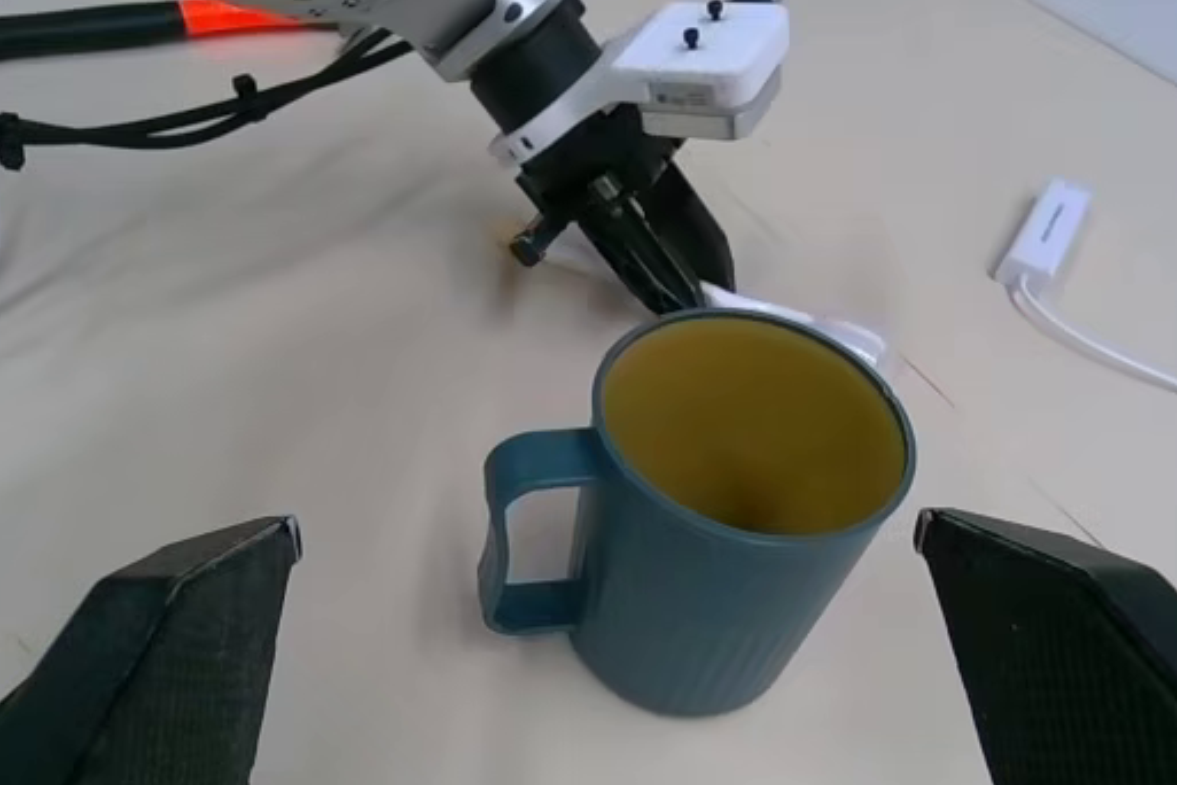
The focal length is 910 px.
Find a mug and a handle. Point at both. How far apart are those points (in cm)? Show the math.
Mug: pixel (682, 588), depth ≈ 22.4 cm
Handle: pixel (549, 457), depth ≈ 22.3 cm
Offset across the image ≈ 4.6 cm
Depth offset = 22.4 - 22.3 = 0.1 cm
Straight-line distance = √(offset across the image² + depth offset²) = √(4.6² + 0.1²) = 4.6 cm
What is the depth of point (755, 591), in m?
0.22
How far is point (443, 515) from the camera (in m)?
0.31
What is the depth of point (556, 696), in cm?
27.2
